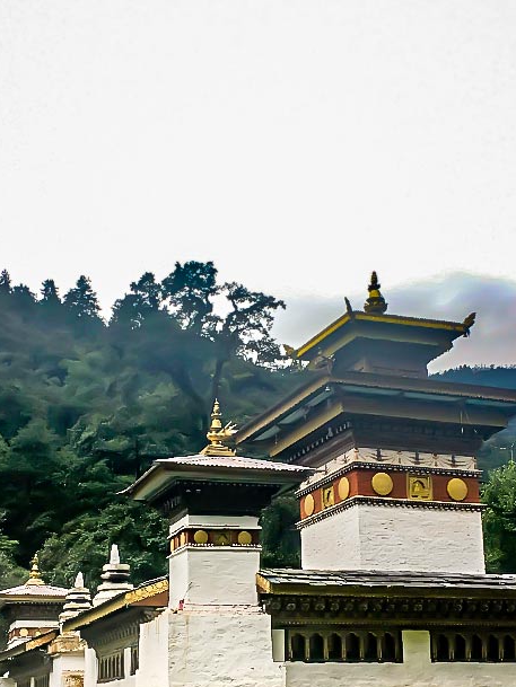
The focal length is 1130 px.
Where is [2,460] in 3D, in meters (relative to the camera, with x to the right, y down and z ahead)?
(-11.92, 5.50, 52.17)

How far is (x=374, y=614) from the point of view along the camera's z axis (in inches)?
629

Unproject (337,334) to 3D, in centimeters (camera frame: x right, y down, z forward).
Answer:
(170, -18, 2426)

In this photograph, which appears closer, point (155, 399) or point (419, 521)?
point (419, 521)

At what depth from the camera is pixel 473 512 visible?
22.8 m

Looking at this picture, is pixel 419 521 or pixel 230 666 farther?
pixel 419 521

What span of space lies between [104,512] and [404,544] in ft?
88.6

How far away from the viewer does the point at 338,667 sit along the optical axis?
15591 mm

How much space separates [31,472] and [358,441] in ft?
109

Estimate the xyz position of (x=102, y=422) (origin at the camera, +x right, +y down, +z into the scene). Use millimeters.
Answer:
(-7630, 3895, 54861)

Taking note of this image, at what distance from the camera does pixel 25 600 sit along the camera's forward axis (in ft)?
86.6

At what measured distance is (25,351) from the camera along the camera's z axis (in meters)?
66.1

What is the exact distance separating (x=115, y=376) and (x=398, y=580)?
46.7 m

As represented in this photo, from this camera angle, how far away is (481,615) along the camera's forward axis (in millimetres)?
16548

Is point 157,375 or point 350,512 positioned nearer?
point 350,512

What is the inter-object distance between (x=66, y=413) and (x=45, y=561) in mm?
14308

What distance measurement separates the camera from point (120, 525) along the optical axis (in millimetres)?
43806

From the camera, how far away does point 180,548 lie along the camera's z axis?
15730mm

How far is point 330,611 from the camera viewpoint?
15769 millimetres

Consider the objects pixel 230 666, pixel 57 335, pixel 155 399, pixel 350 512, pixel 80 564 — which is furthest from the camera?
pixel 57 335

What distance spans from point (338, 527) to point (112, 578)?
4.70 metres

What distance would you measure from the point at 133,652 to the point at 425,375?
10.4 meters

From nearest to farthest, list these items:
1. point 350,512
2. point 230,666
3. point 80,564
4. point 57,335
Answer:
point 230,666
point 350,512
point 80,564
point 57,335
